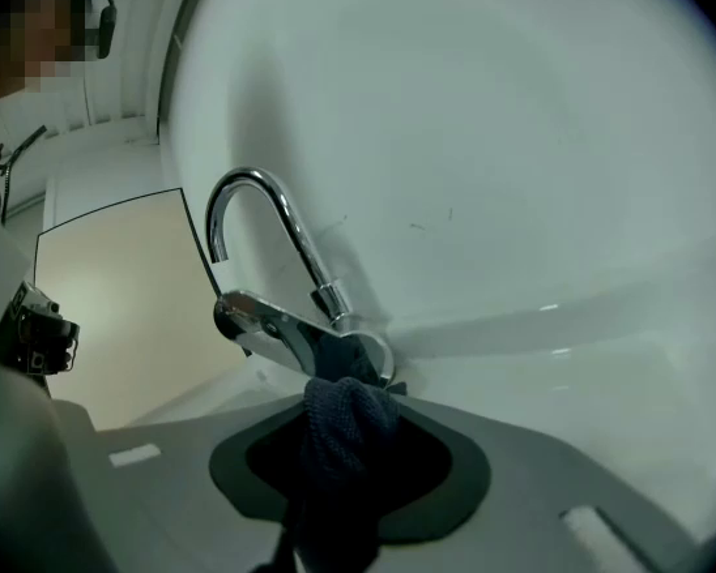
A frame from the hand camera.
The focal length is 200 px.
Let me know the depth of point (337, 214). In cm, please. No need to be exact.
23cm
Determine the distance from the chrome gooseneck faucet seen at (288, 213) to point (379, 246). In cm, please. No need to be exact.
10cm
How much more remote from the camera is point (284, 176) than the chrome gooseneck faucet seen at (288, 213) (cm)? No need to be exact.
10cm
Point (247, 172) — depth (cm)? No need to be exact.
17cm
ok so point (519, 260) and point (375, 132), which one is further away from the camera in this shot
Point (375, 132)
